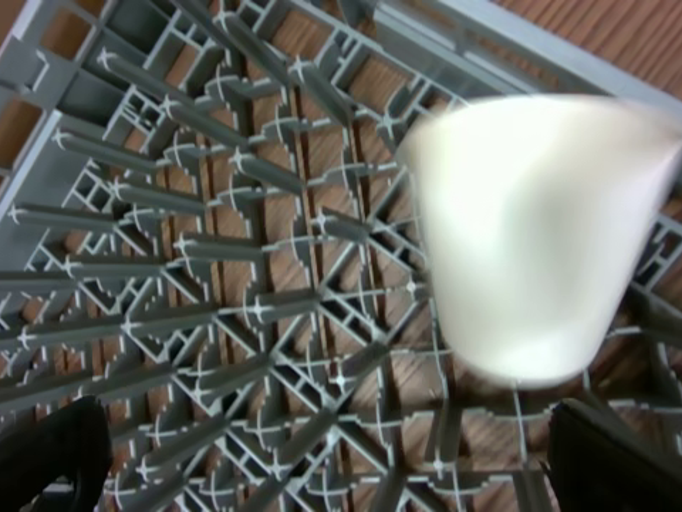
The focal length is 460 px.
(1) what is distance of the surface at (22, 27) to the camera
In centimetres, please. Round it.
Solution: 25 centimetres.
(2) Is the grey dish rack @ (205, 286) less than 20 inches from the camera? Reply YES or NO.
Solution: YES.
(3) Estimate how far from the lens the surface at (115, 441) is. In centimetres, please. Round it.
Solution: Roughly 31 centimetres.
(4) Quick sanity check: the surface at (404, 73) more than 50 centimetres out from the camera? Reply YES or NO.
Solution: NO.
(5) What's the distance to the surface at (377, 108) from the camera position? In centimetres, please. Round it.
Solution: 30 centimetres, roughly.
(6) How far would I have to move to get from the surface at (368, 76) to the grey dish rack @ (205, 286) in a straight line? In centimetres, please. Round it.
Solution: About 18 centimetres.
